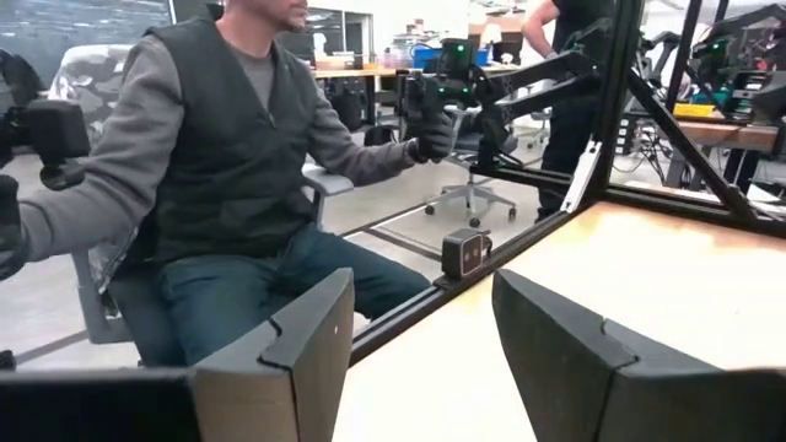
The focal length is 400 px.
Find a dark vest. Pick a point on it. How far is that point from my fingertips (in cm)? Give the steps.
Where the fingertips would meet: at (429, 286), depth ≈ 10.9 cm
Dark vest: at (233, 208), depth ≈ 69.6 cm
Ahead = object depth - fingertip depth = 69.6 - 10.9 = 58.7 cm
Right of the fingertips ≈ -28.4 cm
Down from the fingertips ≈ -3.6 cm
Total distance = √(ahead² + right² + down²) = √(58.7² + (-28.4)² + (-3.6)²) = 65.3 cm
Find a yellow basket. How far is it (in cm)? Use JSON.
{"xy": [683, 109], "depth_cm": 182.5}
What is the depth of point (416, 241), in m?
2.64
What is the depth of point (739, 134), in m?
1.51
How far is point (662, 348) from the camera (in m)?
0.06
